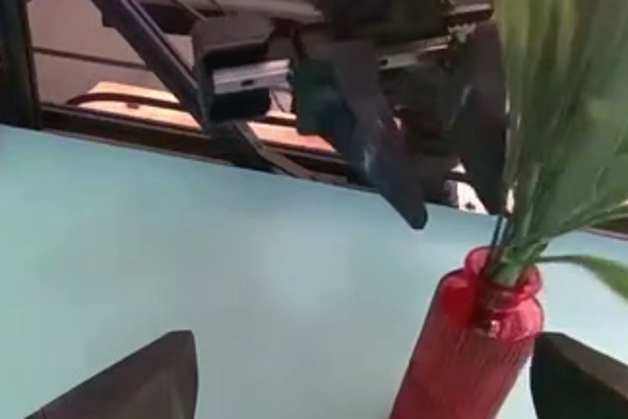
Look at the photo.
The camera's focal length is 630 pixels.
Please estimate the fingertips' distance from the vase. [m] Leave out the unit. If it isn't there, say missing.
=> 0.194
